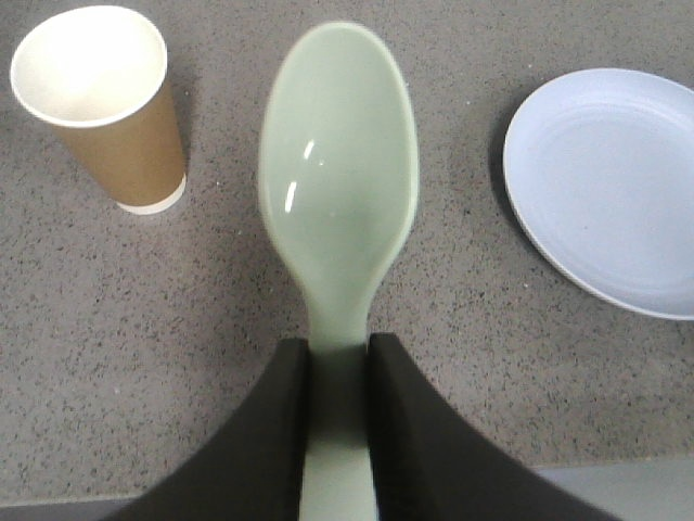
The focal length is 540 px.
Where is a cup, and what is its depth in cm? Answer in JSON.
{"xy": [88, 71], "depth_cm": 35.5}
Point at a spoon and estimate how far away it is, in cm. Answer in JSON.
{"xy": [338, 174], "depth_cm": 14.5}
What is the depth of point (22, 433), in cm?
33.6
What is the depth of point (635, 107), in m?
0.469
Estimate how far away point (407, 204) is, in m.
0.139
